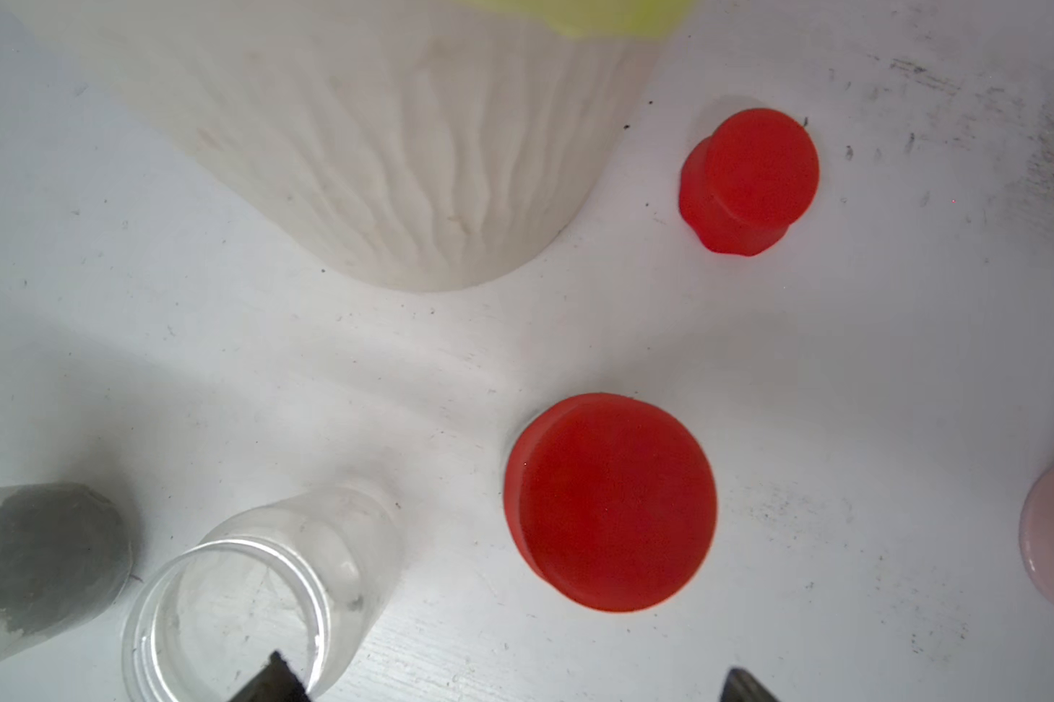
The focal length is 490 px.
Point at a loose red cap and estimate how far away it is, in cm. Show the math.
Pixel: (749, 181)
Edges: (709, 136), (789, 227)
Size in pixels = sqrt((789 - 709)^2 + (227 - 136)^2) = 121 px
Actual size: about 6.4 cm
Depth = focal length * actual size / size in pixels = 490 * 6.4 / 121 = 25.9 cm
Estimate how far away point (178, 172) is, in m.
0.284
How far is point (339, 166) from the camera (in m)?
0.137
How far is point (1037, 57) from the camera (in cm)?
30.6
